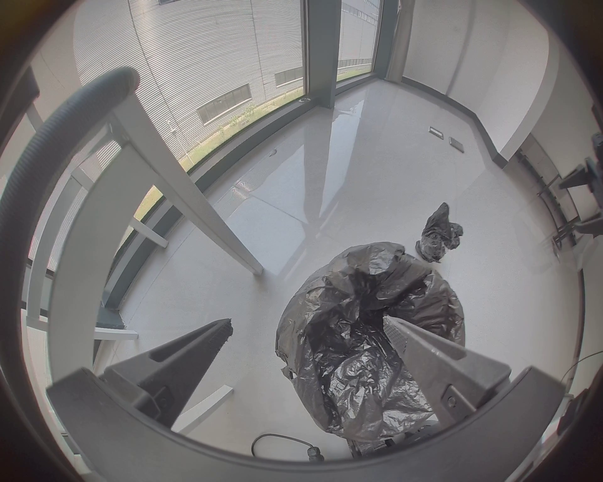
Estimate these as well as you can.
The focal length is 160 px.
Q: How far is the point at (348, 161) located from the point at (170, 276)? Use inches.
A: 30.3 in
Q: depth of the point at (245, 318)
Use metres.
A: 0.383 m
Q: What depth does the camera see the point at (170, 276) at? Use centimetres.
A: 42.5 cm
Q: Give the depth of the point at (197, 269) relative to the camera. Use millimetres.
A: 438 mm
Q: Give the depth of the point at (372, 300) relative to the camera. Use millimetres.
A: 207 mm
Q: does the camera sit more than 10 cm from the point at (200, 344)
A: no
